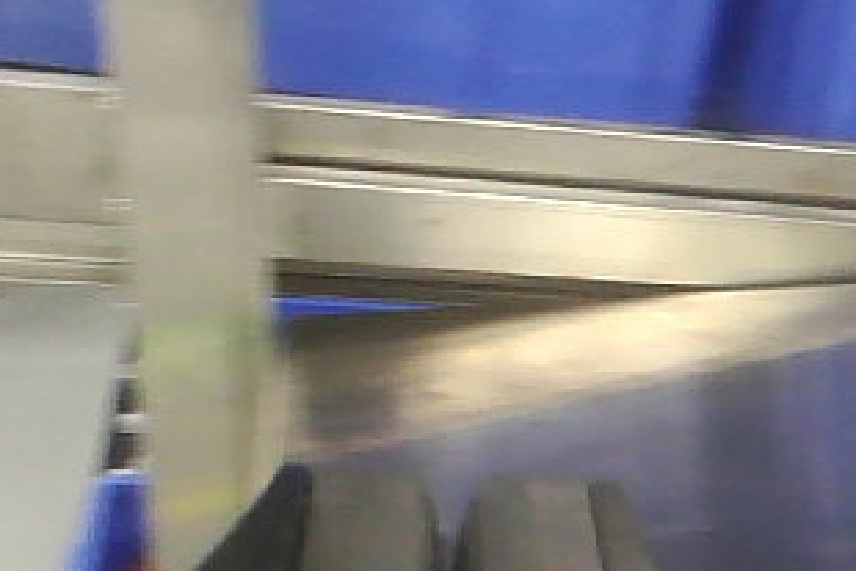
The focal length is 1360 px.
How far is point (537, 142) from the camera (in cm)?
67.6
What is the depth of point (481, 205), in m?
0.646
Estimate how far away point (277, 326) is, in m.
0.645
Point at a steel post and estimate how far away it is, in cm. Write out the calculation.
Pixel: (178, 53)
Edge pixels: (119, 120), (256, 110)
Span in pixels = √((256 − 119)² + (120 − 110)²) = 137 px
Real span ≈ 5.6 cm
Distance = focal length × real span / span in pixels = 1360 × 5.6 / 137 = 55.6 cm
